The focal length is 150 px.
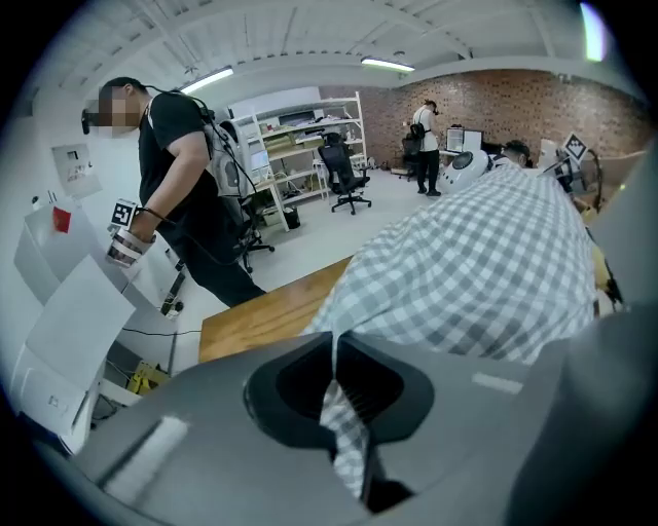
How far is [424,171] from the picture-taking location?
2604 millimetres

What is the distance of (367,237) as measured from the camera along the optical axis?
187.3 centimetres
